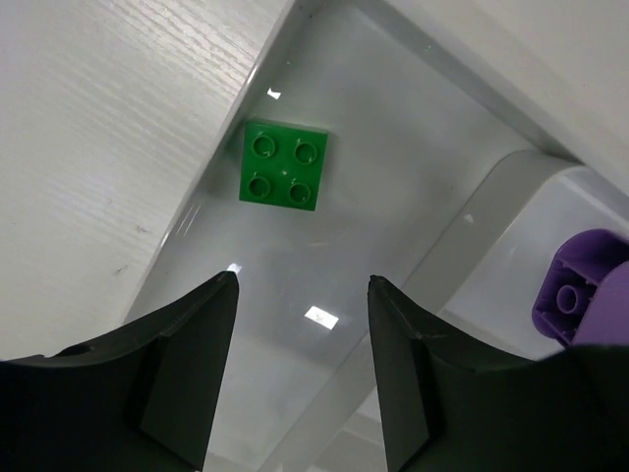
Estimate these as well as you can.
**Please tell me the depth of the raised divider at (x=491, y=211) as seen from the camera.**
I'd estimate 0.157 metres.

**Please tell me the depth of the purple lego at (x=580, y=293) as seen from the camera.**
I'd estimate 0.168 metres.

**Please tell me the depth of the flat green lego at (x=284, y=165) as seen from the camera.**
I'd estimate 0.151 metres.

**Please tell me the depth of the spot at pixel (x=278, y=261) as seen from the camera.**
I'd estimate 0.189 metres.

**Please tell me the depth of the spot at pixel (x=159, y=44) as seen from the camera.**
I'd estimate 0.153 metres.

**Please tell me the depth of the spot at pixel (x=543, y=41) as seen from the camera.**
I'd estimate 0.156 metres.

